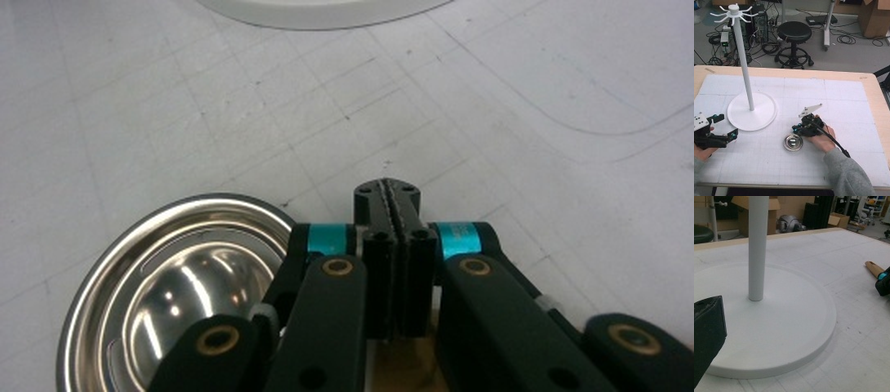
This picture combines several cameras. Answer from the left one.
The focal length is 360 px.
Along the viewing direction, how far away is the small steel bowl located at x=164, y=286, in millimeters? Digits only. 112
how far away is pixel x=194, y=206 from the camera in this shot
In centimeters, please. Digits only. 12.0
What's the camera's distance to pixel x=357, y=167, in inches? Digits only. 4.8
